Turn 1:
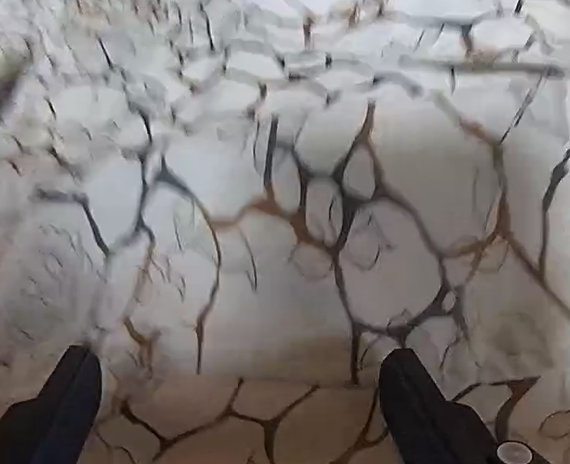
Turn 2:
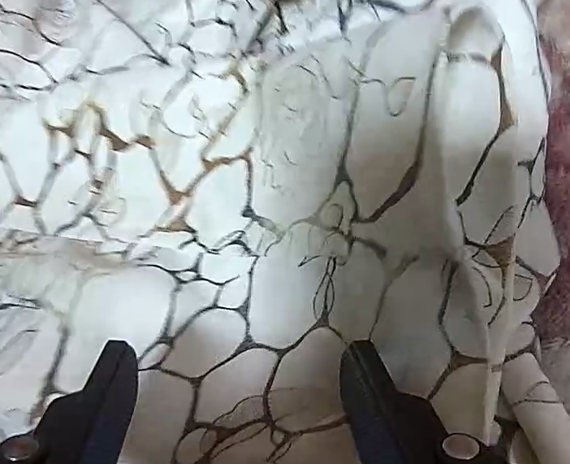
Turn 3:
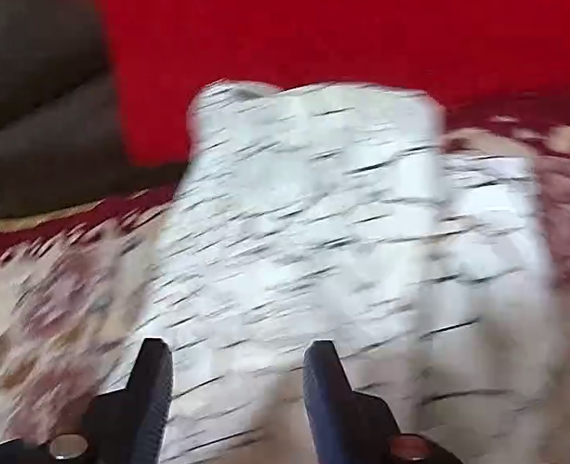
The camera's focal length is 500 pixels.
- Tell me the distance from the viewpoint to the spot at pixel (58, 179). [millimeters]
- Somewhere near 683 mm.
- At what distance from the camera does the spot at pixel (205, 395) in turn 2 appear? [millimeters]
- Looks like 148 mm.
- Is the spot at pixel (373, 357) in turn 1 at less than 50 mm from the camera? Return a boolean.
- false
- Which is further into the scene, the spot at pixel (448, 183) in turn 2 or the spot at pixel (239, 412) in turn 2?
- The spot at pixel (239, 412) in turn 2 is further.
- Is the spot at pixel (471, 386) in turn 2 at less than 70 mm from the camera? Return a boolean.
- false
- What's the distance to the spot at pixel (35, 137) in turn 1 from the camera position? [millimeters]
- Close to 201 mm.
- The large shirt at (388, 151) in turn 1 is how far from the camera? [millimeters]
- 138 mm or so.
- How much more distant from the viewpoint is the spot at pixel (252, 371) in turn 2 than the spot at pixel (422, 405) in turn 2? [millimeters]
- Roughly 55 mm farther from the camera.
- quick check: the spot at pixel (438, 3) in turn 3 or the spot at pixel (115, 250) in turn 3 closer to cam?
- The closer one is the spot at pixel (438, 3) in turn 3.
